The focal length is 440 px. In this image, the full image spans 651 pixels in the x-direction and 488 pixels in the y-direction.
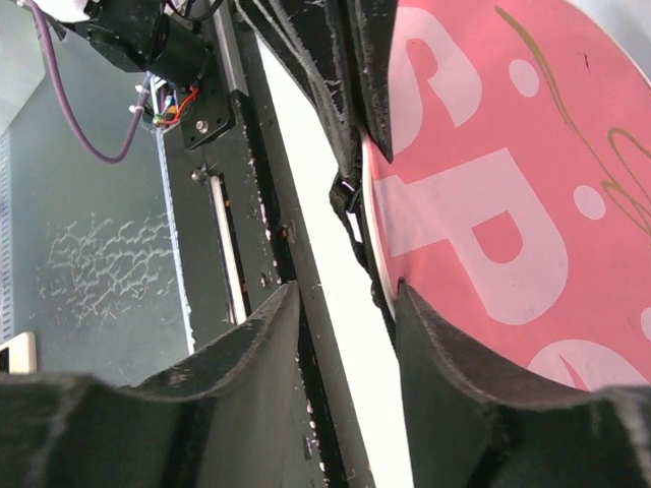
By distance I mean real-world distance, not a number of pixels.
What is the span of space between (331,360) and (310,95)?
27.0cm

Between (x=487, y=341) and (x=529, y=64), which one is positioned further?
(x=529, y=64)

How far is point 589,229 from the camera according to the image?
0.209 m

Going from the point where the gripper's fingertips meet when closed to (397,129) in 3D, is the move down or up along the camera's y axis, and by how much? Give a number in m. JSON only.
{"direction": "up", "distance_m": 0.064}

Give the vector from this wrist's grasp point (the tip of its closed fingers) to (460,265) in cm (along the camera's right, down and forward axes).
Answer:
(4.7, -0.8, 2.3)

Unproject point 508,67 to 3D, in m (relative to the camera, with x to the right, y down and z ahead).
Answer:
(0.094, -0.091, 0.219)

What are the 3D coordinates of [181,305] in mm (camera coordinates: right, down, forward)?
(-152, 65, 474)

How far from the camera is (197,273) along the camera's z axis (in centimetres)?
46.8

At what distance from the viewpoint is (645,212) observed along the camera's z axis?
228 mm

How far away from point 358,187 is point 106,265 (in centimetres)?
48.3

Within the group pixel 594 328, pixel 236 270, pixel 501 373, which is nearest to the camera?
pixel 501 373

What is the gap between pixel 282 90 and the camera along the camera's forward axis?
1.502 ft

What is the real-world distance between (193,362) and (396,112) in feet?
0.449

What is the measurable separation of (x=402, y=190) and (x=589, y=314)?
107mm

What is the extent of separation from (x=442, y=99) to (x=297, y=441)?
307 millimetres

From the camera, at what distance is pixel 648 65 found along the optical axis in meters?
0.282

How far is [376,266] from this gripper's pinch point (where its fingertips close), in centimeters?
1.4

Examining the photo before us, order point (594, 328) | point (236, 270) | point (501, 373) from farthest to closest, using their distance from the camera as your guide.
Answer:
1. point (236, 270)
2. point (594, 328)
3. point (501, 373)

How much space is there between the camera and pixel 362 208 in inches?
6.35

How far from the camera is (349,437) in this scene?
1.185 feet

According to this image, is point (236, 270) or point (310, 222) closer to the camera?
point (310, 222)

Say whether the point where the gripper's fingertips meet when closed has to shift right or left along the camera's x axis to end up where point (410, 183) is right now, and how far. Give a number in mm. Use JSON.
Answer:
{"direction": "right", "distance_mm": 27}

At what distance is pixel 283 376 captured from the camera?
0.364 ft

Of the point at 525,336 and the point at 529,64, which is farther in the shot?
the point at 529,64

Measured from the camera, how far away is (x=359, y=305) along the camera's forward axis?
1.212ft

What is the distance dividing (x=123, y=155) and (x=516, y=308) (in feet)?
1.579

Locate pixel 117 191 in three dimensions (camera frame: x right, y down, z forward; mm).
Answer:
(-262, -66, 568)
